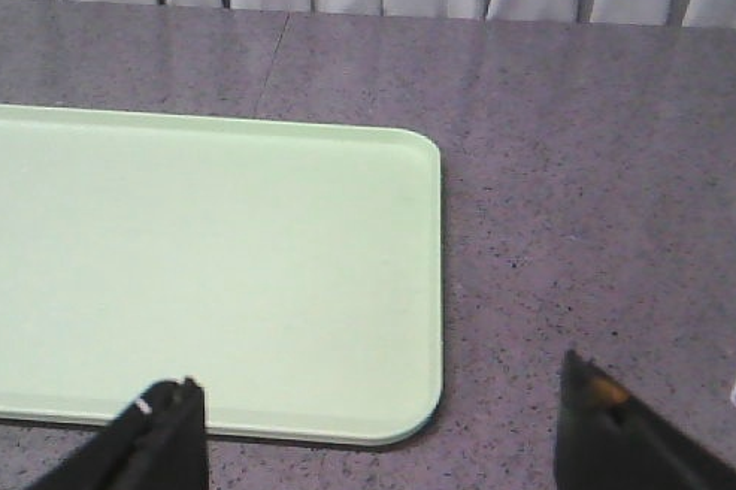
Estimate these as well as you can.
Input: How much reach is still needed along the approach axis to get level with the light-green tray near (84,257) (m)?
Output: about 0.299 m
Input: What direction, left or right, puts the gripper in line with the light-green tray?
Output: left
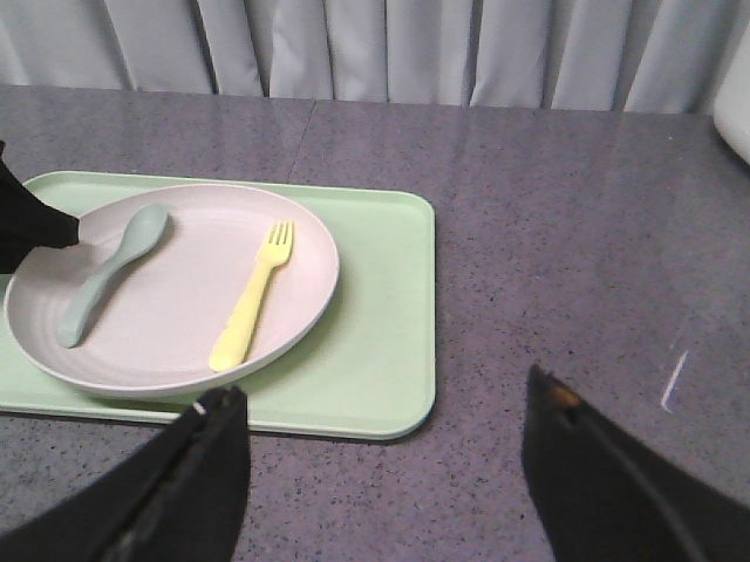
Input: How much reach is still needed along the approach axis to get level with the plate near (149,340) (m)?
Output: about 0.255 m
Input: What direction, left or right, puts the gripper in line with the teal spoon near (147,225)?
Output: left
